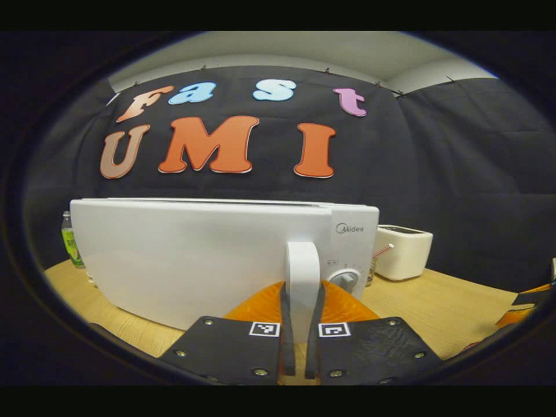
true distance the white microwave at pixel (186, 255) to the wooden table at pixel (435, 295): 46 cm
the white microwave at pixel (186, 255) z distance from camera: 15 cm
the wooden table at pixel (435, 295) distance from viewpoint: 25 cm
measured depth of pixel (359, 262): 19 cm
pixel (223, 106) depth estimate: 63 cm
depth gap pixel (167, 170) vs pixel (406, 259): 29 cm
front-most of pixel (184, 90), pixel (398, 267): pixel (398, 267)
